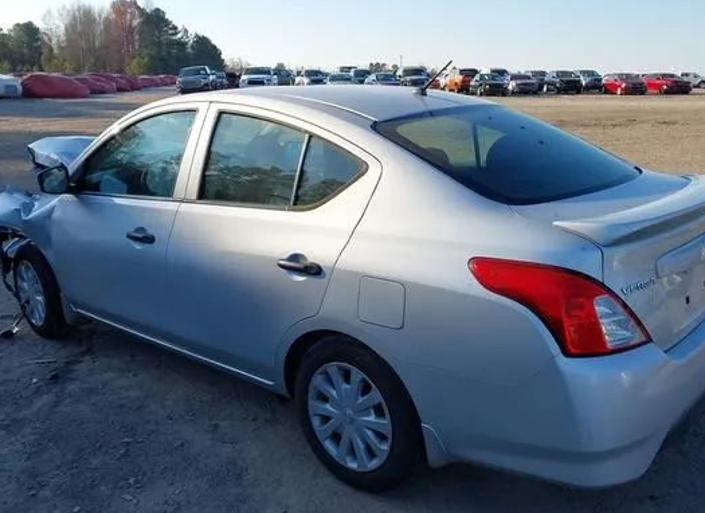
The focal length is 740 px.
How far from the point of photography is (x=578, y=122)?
22950mm

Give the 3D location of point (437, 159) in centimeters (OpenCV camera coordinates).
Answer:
(35, -40, 307)

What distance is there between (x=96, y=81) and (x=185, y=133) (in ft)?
187

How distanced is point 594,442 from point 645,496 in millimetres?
855

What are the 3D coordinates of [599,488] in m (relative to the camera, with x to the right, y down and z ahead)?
(0.85, 0.80, 2.51)

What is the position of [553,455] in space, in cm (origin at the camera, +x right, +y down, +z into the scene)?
(70, 69, 253)

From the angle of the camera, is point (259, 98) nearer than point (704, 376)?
No

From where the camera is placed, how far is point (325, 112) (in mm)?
3351

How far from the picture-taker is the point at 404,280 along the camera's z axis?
2.76m

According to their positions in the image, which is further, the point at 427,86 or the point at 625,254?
the point at 427,86

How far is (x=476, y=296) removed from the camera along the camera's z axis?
8.51 feet

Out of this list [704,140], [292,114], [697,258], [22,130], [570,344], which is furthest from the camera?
[22,130]

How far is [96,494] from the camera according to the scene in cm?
319

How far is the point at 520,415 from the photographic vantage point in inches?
101

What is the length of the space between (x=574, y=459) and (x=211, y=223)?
6.60 ft

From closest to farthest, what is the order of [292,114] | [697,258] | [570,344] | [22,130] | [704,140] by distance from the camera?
[570,344]
[697,258]
[292,114]
[704,140]
[22,130]

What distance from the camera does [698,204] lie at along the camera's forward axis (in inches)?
114

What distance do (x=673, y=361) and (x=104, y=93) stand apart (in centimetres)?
5858

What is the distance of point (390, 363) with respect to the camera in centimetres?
286

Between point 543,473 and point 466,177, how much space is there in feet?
3.82

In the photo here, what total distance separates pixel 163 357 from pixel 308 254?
1979 millimetres

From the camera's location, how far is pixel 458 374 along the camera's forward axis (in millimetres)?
2667
